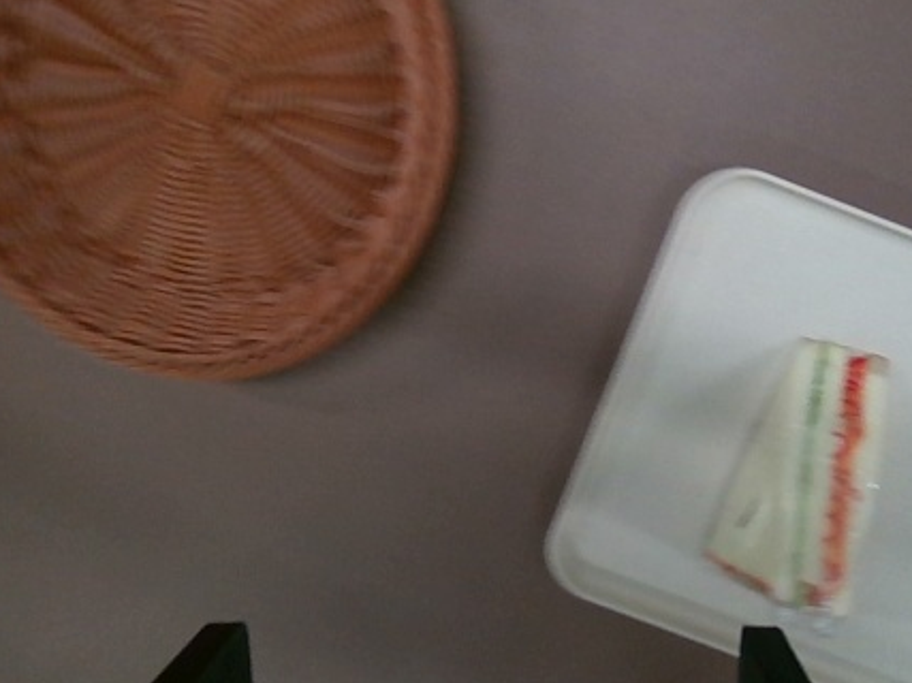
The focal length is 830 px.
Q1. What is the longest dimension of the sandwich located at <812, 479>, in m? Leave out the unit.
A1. 0.144

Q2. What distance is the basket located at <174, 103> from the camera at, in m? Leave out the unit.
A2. 0.448

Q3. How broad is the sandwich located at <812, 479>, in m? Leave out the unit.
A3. 0.075

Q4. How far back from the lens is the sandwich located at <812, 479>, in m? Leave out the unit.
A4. 0.436

